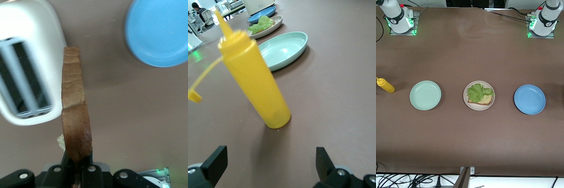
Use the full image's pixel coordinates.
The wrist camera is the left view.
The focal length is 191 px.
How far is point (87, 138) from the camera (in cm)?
13.9
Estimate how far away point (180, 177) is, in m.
0.679
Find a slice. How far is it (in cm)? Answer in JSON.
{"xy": [75, 105], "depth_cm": 14.5}
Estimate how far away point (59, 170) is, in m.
0.116
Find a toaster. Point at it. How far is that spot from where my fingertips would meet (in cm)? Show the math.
Where the fingertips would meet: pixel (79, 154), depth ~ 16.4 cm
Toaster: pixel (5, 35), depth ~ 29.5 cm
Ahead = object depth - fingertip depth = 29.5 - 16.4 = 13.1 cm
Right of the fingertips ~ -12.3 cm
Down from the fingertips ~ -13.5 cm
Distance = sqrt(ahead**2 + right**2 + down**2) = sqrt(13.1**2 + (-12.3)**2 + (-13.5)**2) = 22.5 cm
